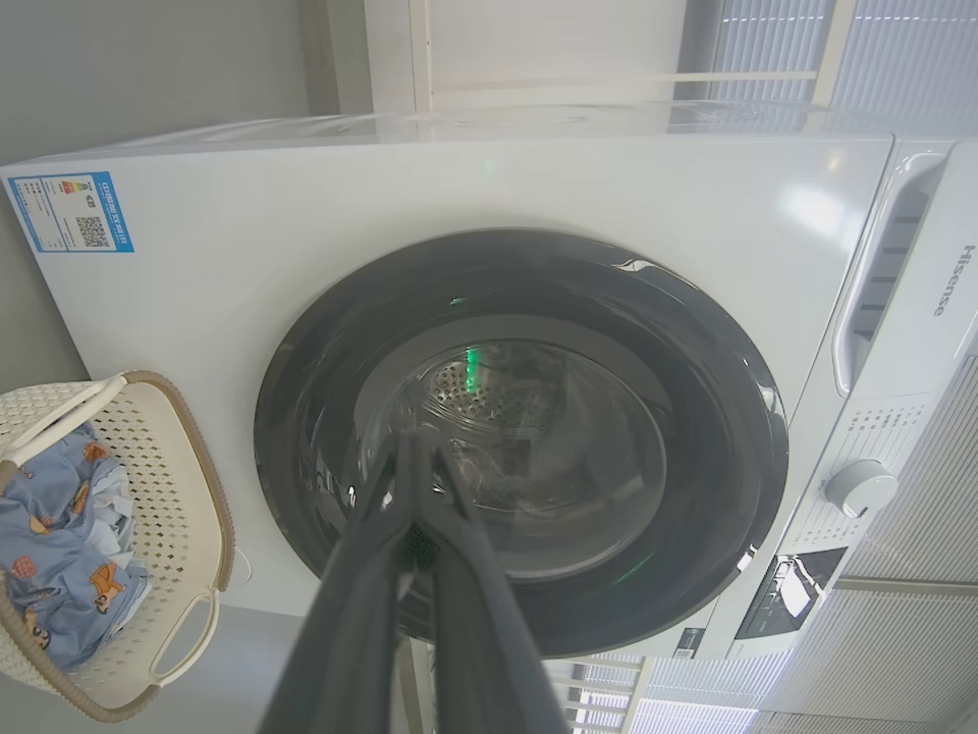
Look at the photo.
### In a left-right mirrored copy of this photo, which side shows the knob, right or left?
left

### If the knob were pushed sideways toward the image's nearest edge, would it go right or left?
right

